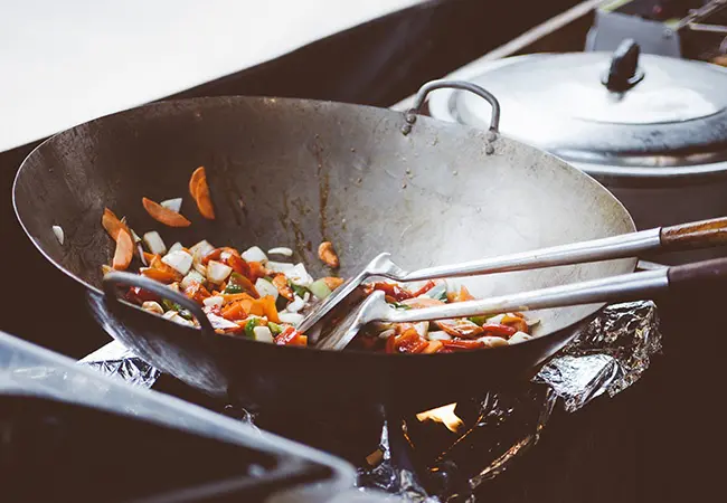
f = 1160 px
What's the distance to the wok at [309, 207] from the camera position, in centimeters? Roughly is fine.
85 cm, roughly.
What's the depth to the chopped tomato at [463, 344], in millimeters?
Estimated at 717 mm.
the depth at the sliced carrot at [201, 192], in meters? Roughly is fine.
Maybe 0.82 m.
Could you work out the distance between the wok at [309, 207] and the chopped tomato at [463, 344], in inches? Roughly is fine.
Just about 8 in.
